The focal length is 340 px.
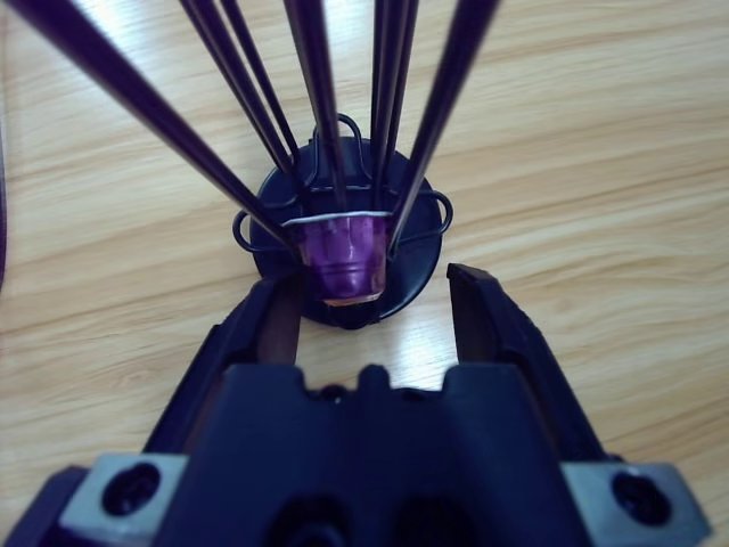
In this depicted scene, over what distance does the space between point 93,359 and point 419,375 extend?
0.188 meters

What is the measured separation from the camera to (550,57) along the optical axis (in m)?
0.212

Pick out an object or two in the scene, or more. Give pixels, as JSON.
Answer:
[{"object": "black wire capsule rack", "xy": [343, 218]}, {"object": "purple coffee capsule", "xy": [338, 258]}]

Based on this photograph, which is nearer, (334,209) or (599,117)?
(334,209)

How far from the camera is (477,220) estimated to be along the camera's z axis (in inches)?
8.04

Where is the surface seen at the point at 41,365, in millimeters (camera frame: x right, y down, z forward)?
(-192, 44, 191)

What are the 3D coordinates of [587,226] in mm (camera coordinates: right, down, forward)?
(130, -38, 206)

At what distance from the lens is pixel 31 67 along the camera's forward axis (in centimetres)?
20.2

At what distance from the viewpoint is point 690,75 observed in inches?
8.44

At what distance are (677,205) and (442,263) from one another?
0.154 m

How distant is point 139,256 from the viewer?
0.197 metres

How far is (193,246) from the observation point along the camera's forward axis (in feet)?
0.652

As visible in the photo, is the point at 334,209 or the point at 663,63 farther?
the point at 663,63

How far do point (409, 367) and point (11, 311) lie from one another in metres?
0.237

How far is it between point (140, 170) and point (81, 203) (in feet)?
0.131

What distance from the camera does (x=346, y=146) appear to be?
19.6cm

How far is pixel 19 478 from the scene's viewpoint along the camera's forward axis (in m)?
0.185
